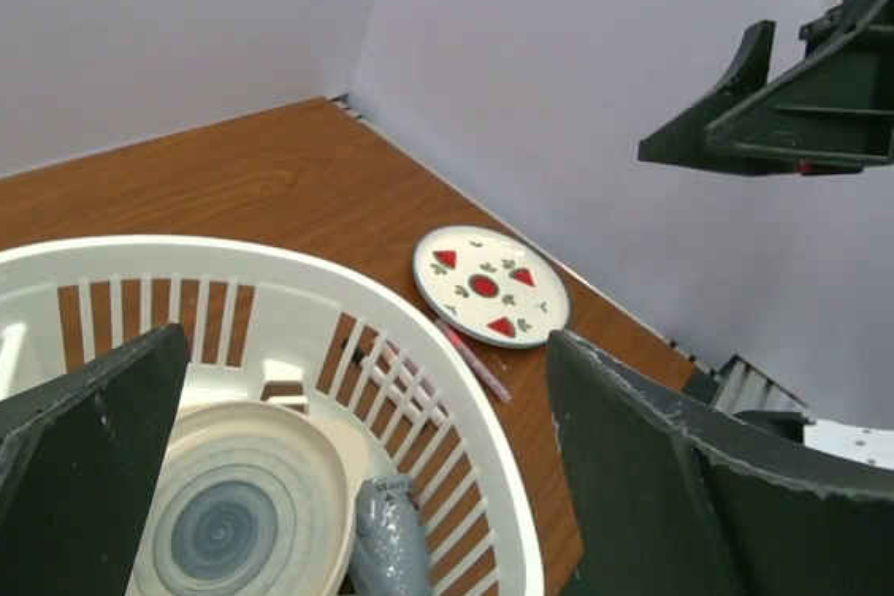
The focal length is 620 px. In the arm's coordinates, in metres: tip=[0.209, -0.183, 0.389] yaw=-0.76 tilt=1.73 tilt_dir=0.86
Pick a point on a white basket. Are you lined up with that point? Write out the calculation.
White basket: pixel (15, 317)
Going straight down, the gripper lands: below the image
Error right in the image ≈ -0.198 m
Error up in the image ≈ 0.204 m
Image right, in the arm's axes = (cos(yaw), sin(yaw)) = (cos(-0.76), sin(-0.76)) = (0.725, -0.689)
Image up, in the arm's axes = (-sin(yaw), cos(yaw)) = (0.689, 0.725)
Move = error right × image right + error up × image up = -0.198 × (0.725, -0.689) + 0.204 × (0.689, 0.725) = (-0.003, 0.284) m
New position = tip + move = (0.209, -0.183) + (-0.003, 0.284) = (0.206, 0.101) m
Length of the move = √((-0.003)² + 0.284²) = 0.284 m
Lined up (within 0.02 m)? 0.284 ≥ 0.02, so no
